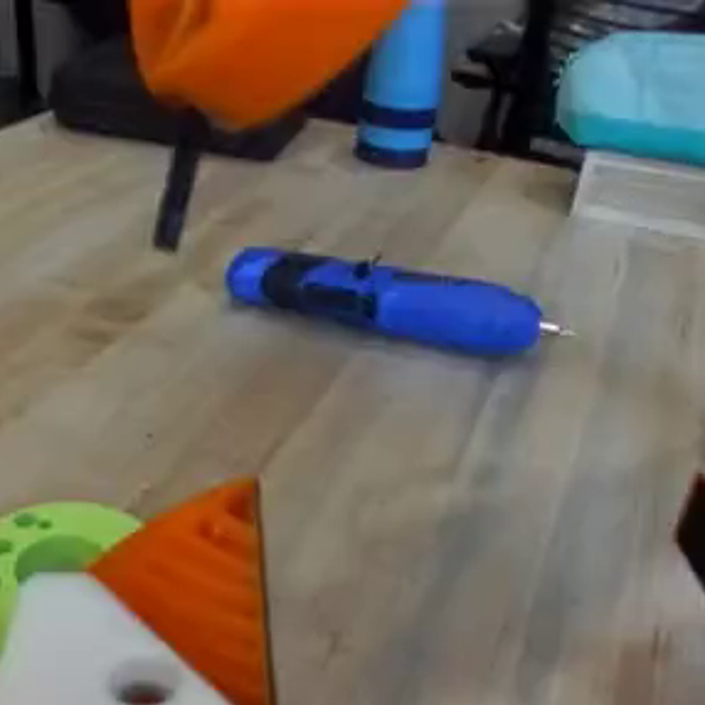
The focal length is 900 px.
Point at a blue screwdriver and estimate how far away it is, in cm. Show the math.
Pixel: (467, 316)
Opposite edges: (227, 275), (572, 333)
Size in pixels = √((572 − 227)² + (333 − 275)²) = 350 px
Physical size ≈ 23.9 cm
Distance = focal length × physical size ÷ size in pixels = 900 × 23.9 ÷ 350 = 61.5 cm
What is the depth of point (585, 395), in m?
0.555
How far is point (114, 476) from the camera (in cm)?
45.3
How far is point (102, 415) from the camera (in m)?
0.497
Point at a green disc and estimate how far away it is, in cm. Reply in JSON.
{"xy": [52, 538], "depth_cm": 38.4}
